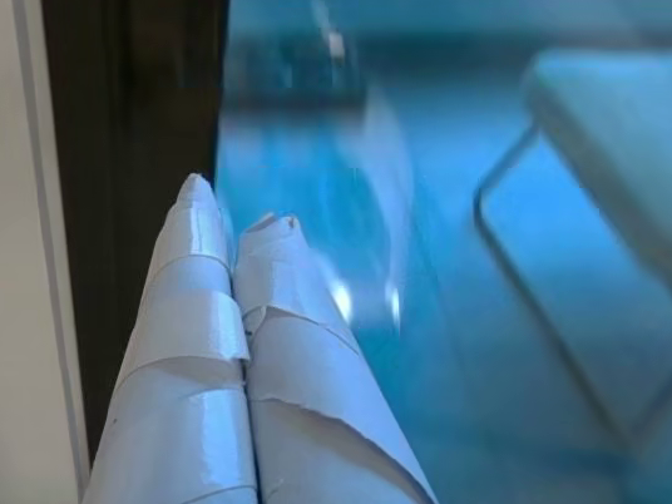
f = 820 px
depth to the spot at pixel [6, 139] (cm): 38.0
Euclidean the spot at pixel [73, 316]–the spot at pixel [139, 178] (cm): 14.3
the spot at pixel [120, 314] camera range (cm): 60.7
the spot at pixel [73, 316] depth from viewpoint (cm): 59.5
